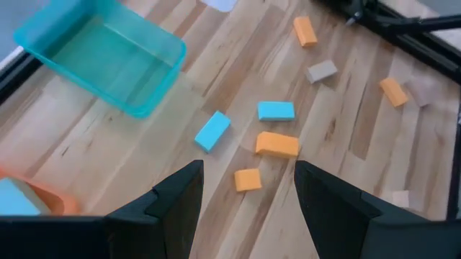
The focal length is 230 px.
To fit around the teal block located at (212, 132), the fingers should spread 3 cm.
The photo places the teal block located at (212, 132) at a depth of 36 cm.
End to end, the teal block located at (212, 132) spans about 6 cm.
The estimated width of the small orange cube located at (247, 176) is 4 cm.
